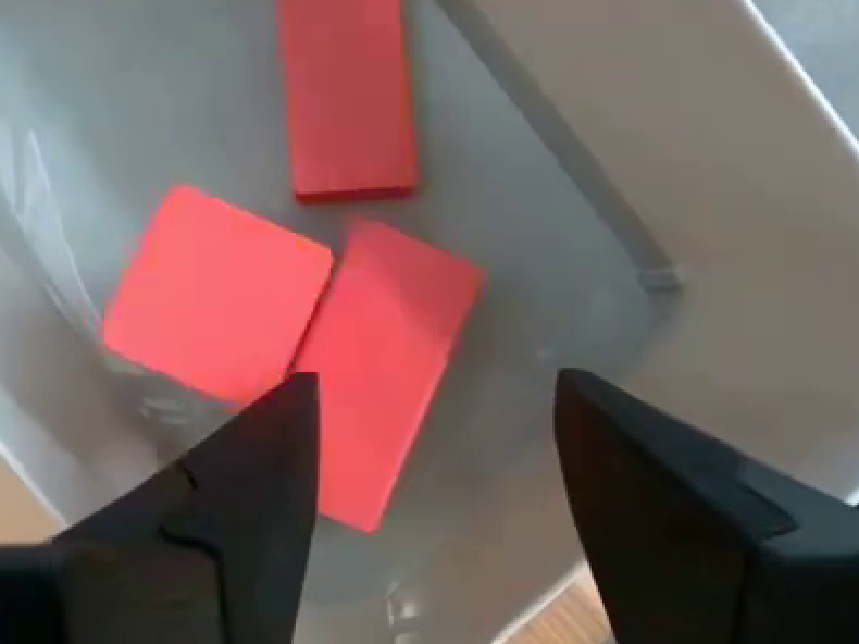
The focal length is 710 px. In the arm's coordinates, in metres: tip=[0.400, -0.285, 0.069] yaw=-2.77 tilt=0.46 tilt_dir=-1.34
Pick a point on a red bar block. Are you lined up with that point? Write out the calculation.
Red bar block: pixel (405, 288)
Spot straight below the gripper: (415, 385)
Gap right in the image ≈ -0.002 m
Gap up in the image ≈ 0.020 m
Image right, in the arm's axes = (cos(yaw), sin(yaw)) = (cos(-2.77), sin(-2.77)) = (-0.932, -0.363)
Image up, in the arm's axes = (-sin(yaw), cos(yaw)) = (0.363, -0.932)
Move = gap right × image right + gap up × image up = -0.002 × (-0.932, -0.363) + 0.020 × (0.363, -0.932) = (0.009, -0.018) m
Goal = tip + move = (0.400, -0.285) + (0.009, -0.018) = (0.409, -0.303) m
Distance to move = √(0.009² + (-0.018)²) = 0.02012 m
Lined up (within 0.02 m)? 0.02012 ≥ 0.02, so no
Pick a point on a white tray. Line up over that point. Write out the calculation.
White tray: pixel (642, 157)
Spot straight below the gripper: (415, 385)
Gap right in the image ≈ 0.051 m
Gap up in the image ≈ 0.050 m
Image right, in the arm's axes = (cos(yaw), sin(yaw)) = (cos(-2.77), sin(-2.77)) = (-0.932, -0.363)
Image up, in the arm's axes = (-sin(yaw), cos(yaw)) = (0.363, -0.932)
Move = gap right × image right + gap up × image up = 0.051 × (-0.932, -0.363) + 0.050 × (0.363, -0.932) = (-0.029, -0.065) m
Goal = tip + move = (0.400, -0.285) + (-0.029, -0.065) = (0.371, -0.350) m
Distance to move = √((-0.029)² + (-0.065)²) = 0.071 m
Lined up before moving (within 0.02 m)? 0.071 ≥ 0.02, so no
